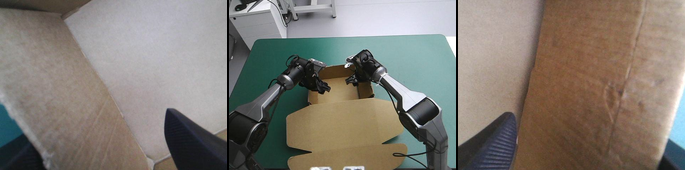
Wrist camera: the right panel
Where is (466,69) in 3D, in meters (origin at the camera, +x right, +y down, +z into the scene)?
(-0.079, -0.012, 0.164)

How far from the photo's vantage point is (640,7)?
0.085 meters

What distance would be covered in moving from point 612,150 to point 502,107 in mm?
109

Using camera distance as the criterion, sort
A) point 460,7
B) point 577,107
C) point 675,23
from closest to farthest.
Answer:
point 675,23 < point 577,107 < point 460,7

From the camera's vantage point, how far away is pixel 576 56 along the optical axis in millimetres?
114

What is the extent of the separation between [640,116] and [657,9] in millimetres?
40

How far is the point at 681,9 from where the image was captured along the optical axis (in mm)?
75

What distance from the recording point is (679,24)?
75mm

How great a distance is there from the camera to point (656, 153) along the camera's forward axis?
83 millimetres

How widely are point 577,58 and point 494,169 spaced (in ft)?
0.207

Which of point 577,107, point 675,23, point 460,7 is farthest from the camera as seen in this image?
point 460,7

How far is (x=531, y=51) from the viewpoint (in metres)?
0.168

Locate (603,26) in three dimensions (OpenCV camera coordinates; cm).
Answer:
(1.5, -2.7, 9.9)

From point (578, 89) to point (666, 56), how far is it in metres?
0.046

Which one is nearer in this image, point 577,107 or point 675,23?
point 675,23

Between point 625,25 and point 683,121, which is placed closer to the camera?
point 625,25

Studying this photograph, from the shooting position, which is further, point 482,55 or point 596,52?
point 482,55

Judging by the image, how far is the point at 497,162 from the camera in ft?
0.312

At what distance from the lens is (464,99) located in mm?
169

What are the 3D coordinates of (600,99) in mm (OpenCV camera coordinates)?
(13, 6, 99)

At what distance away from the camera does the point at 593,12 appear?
0.104m

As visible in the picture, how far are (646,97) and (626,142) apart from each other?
0.020 meters
